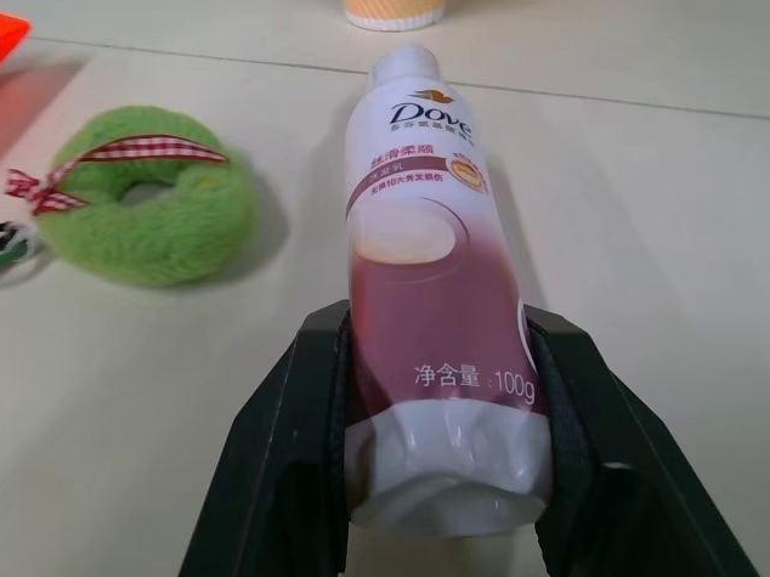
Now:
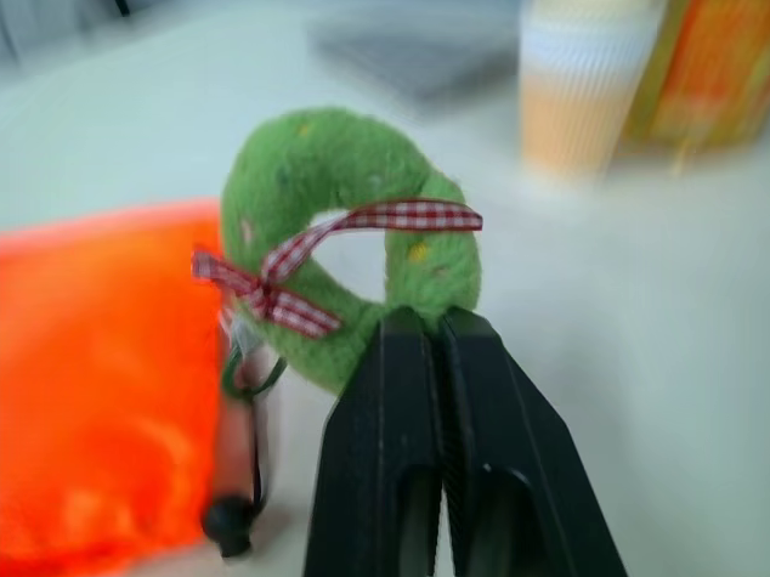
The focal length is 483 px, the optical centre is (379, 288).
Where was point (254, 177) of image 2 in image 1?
moved
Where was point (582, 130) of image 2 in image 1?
out of view
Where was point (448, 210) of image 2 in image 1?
moved
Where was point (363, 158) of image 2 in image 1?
moved
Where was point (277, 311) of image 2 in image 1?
moved
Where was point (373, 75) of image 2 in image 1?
out of view
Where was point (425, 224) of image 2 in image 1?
moved
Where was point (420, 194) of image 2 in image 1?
moved
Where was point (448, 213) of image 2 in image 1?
moved
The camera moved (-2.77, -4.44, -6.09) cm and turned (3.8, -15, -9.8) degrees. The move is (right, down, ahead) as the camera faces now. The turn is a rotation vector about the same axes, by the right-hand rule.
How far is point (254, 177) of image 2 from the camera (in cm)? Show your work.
In image 1: it moved, so can't triangulate
Estimated depth: about 10.4 cm
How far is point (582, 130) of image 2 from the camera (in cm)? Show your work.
In image 1: out of view, so can't triangulate
Estimated depth: about 28.0 cm
